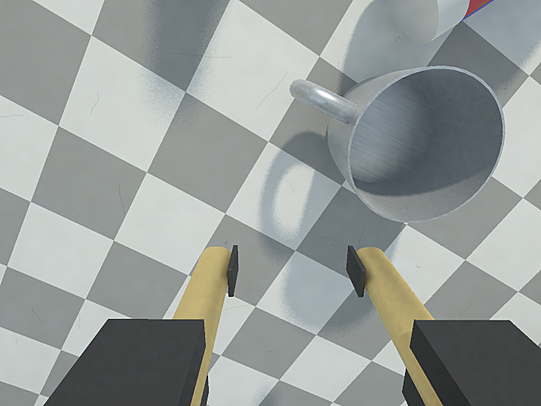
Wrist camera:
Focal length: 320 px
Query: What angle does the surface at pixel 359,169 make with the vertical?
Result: 90°
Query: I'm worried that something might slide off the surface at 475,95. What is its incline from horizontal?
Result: 89°
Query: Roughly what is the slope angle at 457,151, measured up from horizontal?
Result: 87°
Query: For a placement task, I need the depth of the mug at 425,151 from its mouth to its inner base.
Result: 2.3 inches
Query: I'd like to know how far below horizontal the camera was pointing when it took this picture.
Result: 69°
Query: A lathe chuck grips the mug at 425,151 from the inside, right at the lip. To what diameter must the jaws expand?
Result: 2.8 inches
